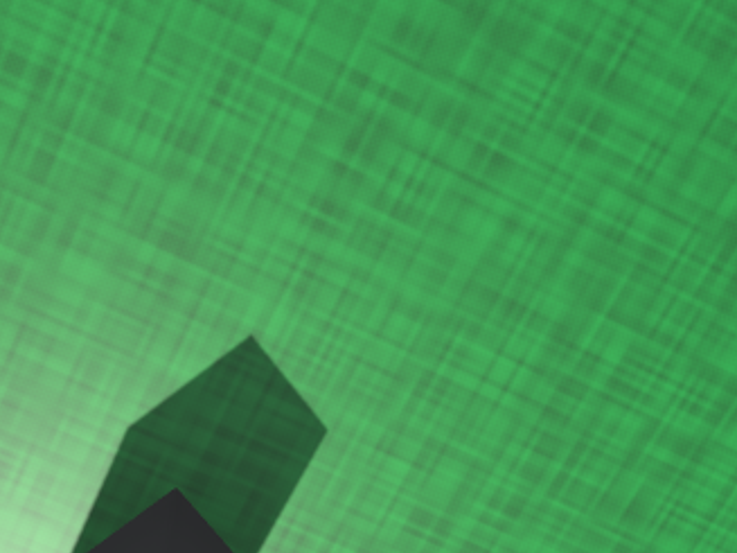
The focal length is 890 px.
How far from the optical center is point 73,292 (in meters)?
0.283

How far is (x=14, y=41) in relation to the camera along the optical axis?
26.5 cm

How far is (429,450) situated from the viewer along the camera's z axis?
311 millimetres

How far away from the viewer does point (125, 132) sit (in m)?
0.275

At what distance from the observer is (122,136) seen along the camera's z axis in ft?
0.903

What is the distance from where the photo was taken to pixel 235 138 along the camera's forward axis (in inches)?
11.03

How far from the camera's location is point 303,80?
11.00 inches

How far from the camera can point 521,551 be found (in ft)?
1.061

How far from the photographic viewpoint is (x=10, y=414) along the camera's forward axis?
0.288 meters
